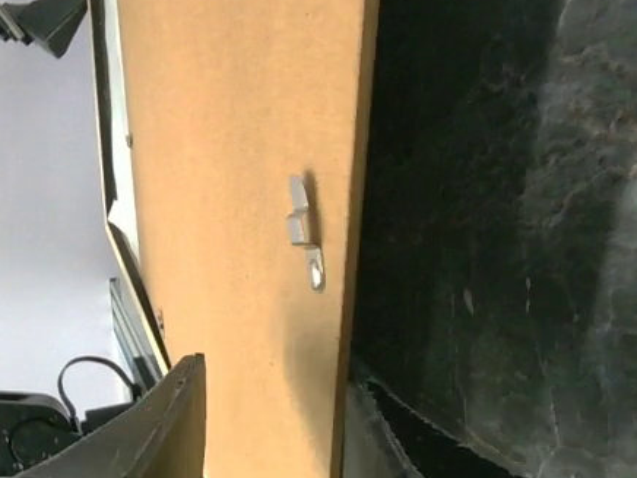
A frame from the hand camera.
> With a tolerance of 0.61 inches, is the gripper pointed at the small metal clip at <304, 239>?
No.
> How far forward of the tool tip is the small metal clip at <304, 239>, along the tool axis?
Estimated 0.4 inches.
